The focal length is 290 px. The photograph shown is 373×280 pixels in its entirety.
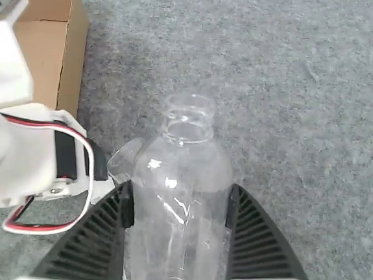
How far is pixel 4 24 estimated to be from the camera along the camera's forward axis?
13.7 cm

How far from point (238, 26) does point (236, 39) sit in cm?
2.1

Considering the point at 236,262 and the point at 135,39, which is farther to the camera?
the point at 135,39

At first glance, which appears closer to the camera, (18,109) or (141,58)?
(18,109)

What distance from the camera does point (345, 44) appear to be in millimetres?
364

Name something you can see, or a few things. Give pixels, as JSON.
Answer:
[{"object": "clear bottle", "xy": [179, 166]}]

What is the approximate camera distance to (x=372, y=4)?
0.400 m

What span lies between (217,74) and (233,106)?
4.4 centimetres

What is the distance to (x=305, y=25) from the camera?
1.219ft

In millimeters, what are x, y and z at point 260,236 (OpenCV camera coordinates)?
(25, 33, 100)

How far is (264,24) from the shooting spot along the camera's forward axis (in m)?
0.365

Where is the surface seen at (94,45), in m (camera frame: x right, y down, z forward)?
(-0.103, -0.107, 0.334)

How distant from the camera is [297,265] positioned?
0.279 ft

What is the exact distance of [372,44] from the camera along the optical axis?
36.9 cm

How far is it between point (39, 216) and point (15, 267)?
0.042m

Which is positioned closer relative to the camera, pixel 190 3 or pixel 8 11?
pixel 8 11

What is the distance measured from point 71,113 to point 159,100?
88 millimetres

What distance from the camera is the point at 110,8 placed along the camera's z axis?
0.359m
